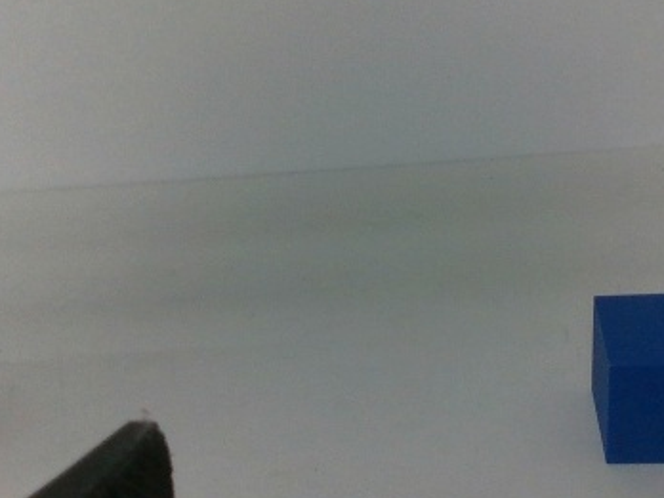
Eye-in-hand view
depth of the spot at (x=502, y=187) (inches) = 23.2
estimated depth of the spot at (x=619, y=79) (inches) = 23.6
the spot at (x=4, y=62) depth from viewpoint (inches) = 24.8
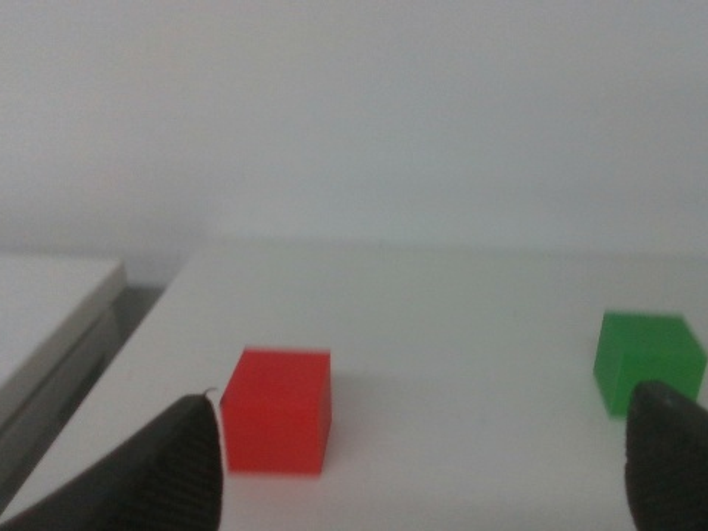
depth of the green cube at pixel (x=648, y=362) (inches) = 15.3
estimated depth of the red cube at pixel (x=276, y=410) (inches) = 13.5
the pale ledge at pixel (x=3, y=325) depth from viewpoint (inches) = 20.3
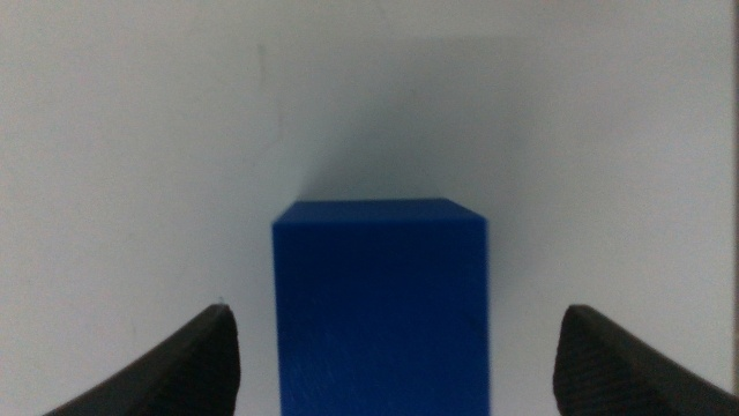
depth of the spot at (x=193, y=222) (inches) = 6.6
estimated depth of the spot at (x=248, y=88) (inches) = 6.4
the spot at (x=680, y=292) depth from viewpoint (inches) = 6.6
